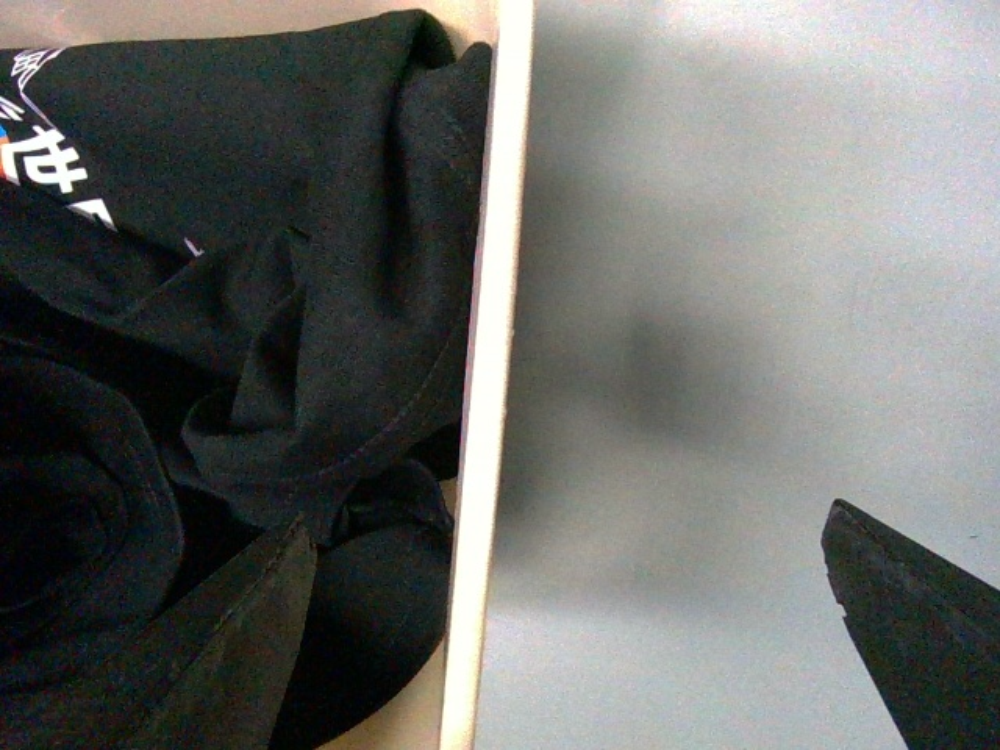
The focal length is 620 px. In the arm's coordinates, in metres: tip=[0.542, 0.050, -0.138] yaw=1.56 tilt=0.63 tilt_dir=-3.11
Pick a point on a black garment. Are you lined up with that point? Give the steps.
Black garment: pixel (233, 313)
Where the gripper would land if it went straight down: (528, 473)
Error right in the picture ≈ -0.112 m
Error up in the picture ≈ 0.060 m
Picture right, in the arm's axes = (cos(yaw), sin(yaw)) = (cos(1.56), sin(1.56)) = (0.011, 1.000)
Picture up, in the arm's axes = (-sin(yaw), cos(yaw)) = (-1.000, 0.011)
Move = error right · picture right + error up · picture up = -0.112 · (0.011, 1.000) + 0.060 · (-1.000, 0.011) = (-0.061, -0.111) m
Target = tip + move = (0.542, 0.050) + (-0.061, -0.111) = (0.481, -0.061) m
Distance to move = √((-0.061)² + (-0.111)²) = 0.127 m
Lined up (within 0.02 m)? 0.127 ≥ 0.02, so no
